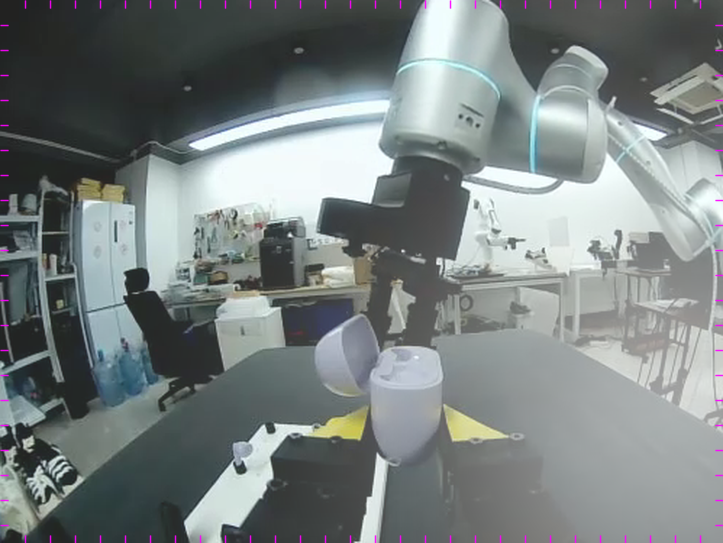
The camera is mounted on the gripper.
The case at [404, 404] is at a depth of 0.09m.
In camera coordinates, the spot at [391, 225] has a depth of 0.22m.
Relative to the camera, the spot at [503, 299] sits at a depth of 2.99m.
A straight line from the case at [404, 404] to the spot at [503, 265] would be 2.93m long.
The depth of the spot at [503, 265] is 2.70m.
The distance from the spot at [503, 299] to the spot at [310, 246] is 2.10m.
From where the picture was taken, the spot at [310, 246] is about 3.12m away.
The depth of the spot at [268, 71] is 2.71m.
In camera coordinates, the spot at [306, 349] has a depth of 0.69m.
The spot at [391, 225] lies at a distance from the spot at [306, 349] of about 0.54m.
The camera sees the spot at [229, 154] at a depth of 3.42m.
